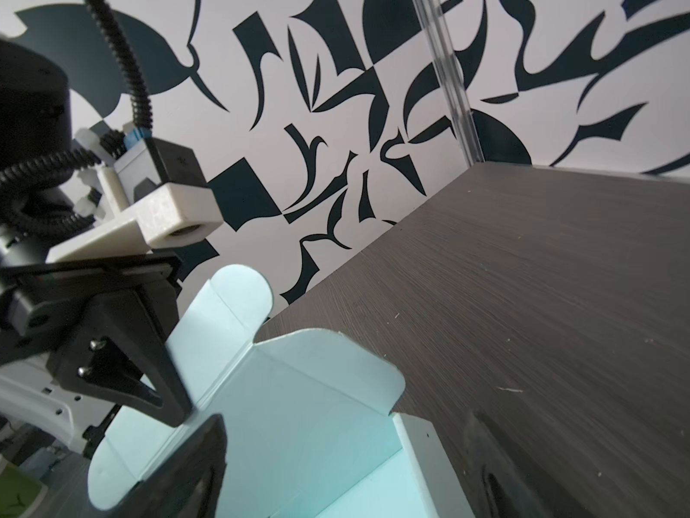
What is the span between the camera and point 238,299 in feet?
0.495

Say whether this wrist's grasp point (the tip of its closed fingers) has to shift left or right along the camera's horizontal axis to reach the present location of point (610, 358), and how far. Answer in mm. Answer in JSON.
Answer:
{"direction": "right", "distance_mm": 242}

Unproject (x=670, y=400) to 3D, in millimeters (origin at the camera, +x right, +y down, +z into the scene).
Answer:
(251, 102, 219)

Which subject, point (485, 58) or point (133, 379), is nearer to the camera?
point (133, 379)

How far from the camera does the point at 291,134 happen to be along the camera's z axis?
620 millimetres

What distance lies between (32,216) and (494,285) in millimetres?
455

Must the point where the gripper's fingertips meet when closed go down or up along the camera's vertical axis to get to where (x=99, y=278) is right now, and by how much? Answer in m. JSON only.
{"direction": "up", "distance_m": 0.041}

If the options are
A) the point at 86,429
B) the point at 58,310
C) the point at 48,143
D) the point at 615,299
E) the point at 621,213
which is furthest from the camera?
the point at 621,213

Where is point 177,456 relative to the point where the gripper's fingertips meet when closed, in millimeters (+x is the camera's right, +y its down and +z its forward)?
(-42, -4, -20)

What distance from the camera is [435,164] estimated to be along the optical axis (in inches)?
28.78

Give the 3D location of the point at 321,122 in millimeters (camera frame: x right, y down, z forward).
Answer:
(-51, -275, 629)

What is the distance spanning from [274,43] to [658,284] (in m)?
0.662

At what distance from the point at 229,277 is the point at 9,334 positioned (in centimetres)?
10.8

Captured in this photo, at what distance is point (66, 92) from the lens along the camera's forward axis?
0.178m

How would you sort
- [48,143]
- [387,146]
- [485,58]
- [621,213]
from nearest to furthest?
[48,143], [621,213], [485,58], [387,146]

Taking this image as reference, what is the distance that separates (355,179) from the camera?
2.265 ft

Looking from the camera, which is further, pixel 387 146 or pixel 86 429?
pixel 387 146

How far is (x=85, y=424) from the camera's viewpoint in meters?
0.333

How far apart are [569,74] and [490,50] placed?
15.7cm

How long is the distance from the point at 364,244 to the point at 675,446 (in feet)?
1.964

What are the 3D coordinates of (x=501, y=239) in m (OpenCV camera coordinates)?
(0.245, -0.027, 0.449)

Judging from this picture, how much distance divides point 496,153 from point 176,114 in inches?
26.95

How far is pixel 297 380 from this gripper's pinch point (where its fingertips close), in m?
0.074

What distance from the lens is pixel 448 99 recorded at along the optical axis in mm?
682

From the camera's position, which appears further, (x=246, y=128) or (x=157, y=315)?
(x=246, y=128)

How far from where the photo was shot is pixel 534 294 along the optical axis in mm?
349

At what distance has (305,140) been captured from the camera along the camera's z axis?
2.076 ft
